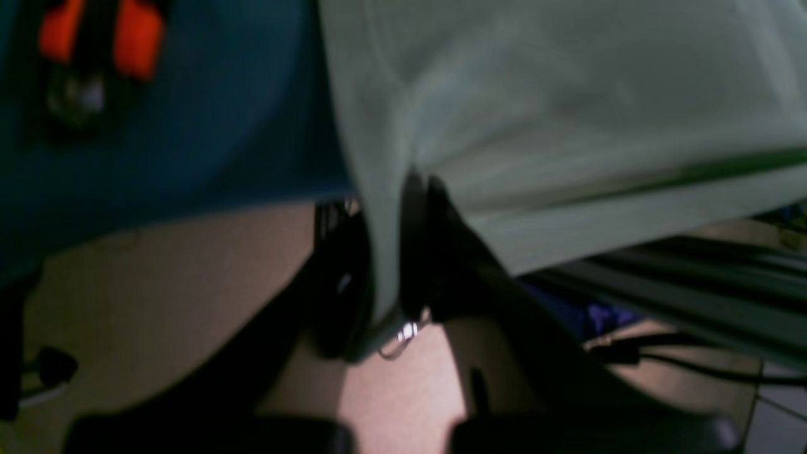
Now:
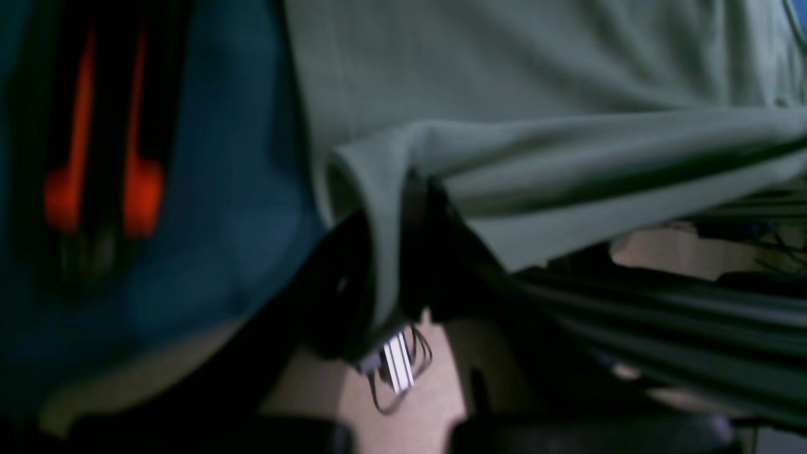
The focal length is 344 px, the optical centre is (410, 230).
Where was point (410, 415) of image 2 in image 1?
[410, 363]
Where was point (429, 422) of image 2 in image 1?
[429, 375]
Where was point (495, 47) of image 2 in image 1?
out of view
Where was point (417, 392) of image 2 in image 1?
[418, 342]
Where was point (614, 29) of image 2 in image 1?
out of view
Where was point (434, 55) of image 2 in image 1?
out of view
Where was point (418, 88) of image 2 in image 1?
out of view
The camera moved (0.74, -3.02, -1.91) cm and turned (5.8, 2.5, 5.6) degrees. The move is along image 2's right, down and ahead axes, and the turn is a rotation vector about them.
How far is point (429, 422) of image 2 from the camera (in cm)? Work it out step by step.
Match in image 1: (429, 375)
Lens distortion: small
With the camera's turn undone = (429, 375) rotated by (-5.8, -2.5, -5.6) degrees = (431, 416)
Shift in y = 416 - 422 = -6 px, too small to triangulate
Depth ~ 99.2 cm
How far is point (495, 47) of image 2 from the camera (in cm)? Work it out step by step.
Match in image 1: out of view, so can't triangulate
Depth ~ 18.4 cm
